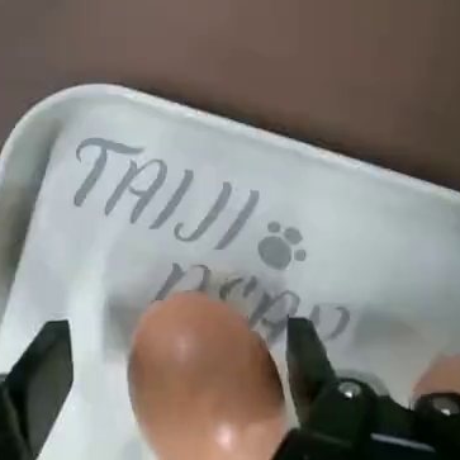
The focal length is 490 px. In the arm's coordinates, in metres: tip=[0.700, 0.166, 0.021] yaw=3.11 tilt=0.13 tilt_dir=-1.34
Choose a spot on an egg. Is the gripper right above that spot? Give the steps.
Egg: at (204, 370)
Going straight down, the gripper lands at: (182, 332)
Offset right in the image ≈ 0.008 m
Offset up in the image ≈ -0.002 m
Image right, in the arm's axes = (cos(yaw), sin(yaw)) = (cos(3.11), sin(3.11)) = (-1.000, 0.032)
Image up, in the arm's axes = (-sin(yaw), cos(yaw)) = (-0.032, -1.000)
Move = offset right × image right + offset up × image up = 0.008 × (-1.000, 0.032) + (-0.002) × (-0.032, -1.000) = (-0.008, 0.002) m
Goal = tip + move = (0.700, 0.166) + (-0.008, 0.002) = (0.692, 0.168) m
Length of the move = √((-0.008)² + 0.002²) = 0.008 m
Lined up (within 0.02 m)? 0.008 < 0.02, so yes
